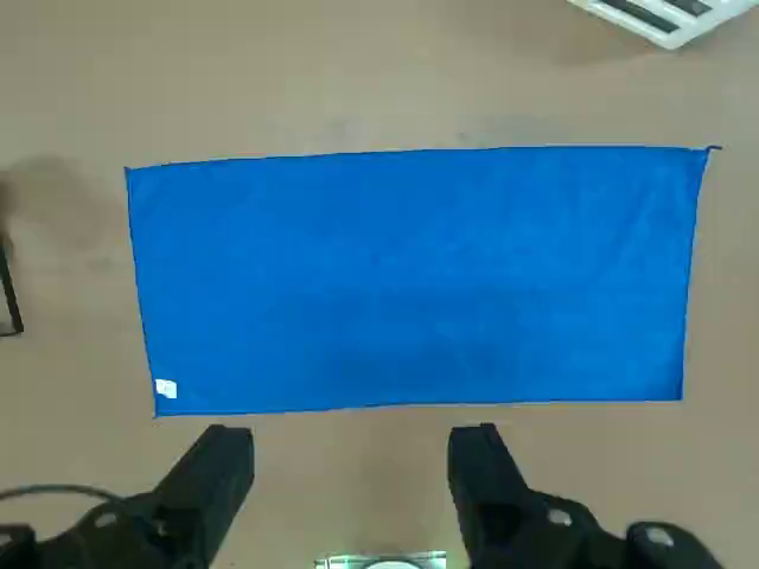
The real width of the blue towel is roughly 34.1 centimeters.
